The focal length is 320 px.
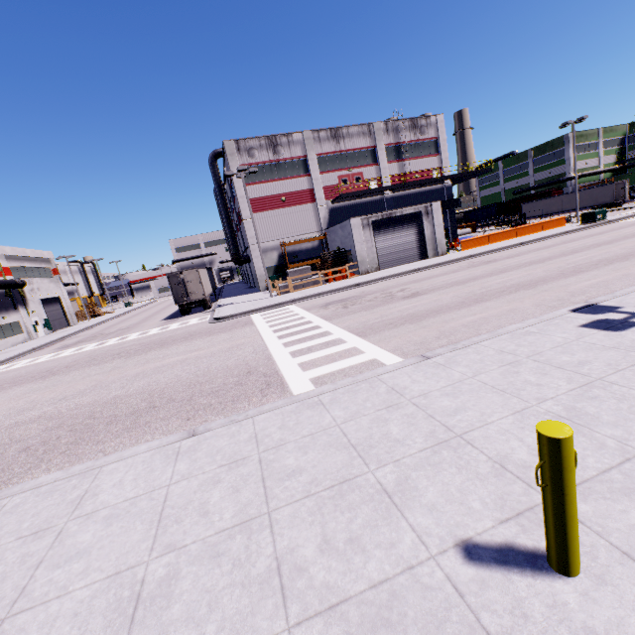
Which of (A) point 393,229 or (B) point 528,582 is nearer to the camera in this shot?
(B) point 528,582

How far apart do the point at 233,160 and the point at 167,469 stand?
3210cm

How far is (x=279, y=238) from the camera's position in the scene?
3344cm

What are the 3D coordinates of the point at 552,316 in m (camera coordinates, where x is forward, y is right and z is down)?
(7.86, 5.81, -0.04)

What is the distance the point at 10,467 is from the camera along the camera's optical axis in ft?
22.1

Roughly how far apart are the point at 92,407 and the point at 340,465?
28.8 feet

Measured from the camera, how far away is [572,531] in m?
2.31

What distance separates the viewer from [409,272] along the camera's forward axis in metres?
24.0

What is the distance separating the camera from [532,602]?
2291 mm

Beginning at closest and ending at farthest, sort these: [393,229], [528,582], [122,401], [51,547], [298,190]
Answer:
[528,582] → [51,547] → [122,401] → [393,229] → [298,190]

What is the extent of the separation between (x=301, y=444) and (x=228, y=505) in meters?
1.30

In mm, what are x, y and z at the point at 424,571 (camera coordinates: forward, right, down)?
(2654, 892, 2128)

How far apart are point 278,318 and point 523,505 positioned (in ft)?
48.7

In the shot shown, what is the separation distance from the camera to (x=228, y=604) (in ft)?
8.96

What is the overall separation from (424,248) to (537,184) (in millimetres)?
61482

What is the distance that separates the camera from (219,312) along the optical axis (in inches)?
935

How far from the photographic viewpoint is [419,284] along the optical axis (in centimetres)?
1850

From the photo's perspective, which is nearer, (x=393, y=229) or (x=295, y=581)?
(x=295, y=581)

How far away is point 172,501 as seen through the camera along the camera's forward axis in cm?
418

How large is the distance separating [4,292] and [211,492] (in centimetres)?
4517

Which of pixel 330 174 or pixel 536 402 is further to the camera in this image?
pixel 330 174

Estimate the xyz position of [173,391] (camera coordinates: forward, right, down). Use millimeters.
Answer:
(9281, -4220, 2161)

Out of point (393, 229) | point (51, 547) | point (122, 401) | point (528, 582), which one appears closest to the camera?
point (528, 582)
